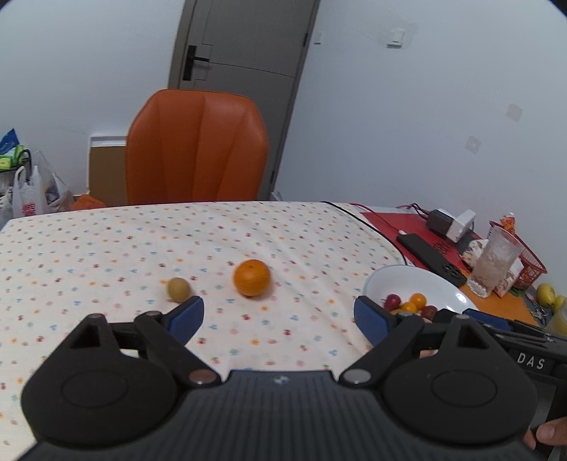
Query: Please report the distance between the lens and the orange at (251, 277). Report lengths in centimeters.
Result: It's about 28.5 centimeters away.
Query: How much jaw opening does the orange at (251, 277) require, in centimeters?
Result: Something like 4.2 centimeters.
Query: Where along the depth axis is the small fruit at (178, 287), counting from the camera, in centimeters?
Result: Roughly 26.2 centimeters from the viewpoint.
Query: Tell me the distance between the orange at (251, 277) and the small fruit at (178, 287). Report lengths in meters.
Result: About 0.080 meters apart.
